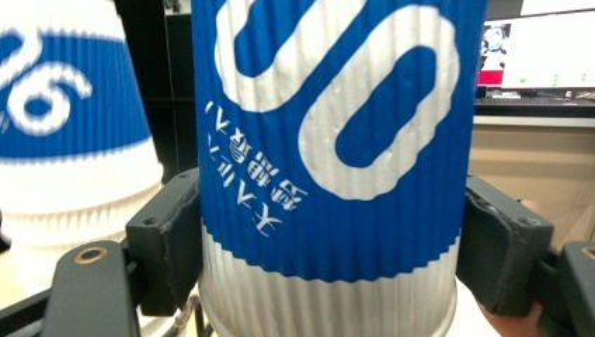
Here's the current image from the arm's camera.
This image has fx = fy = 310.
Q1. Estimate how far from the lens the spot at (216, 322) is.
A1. 7.2 centimetres.

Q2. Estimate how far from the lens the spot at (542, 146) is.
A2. 133.3 centimetres.

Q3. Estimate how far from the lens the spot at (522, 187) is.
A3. 141.0 centimetres.

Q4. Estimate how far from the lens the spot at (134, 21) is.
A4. 118.2 centimetres.

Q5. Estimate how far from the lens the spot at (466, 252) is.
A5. 7.8 centimetres.

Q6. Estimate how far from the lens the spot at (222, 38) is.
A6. 5.2 centimetres.

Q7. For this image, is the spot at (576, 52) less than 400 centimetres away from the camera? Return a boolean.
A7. True

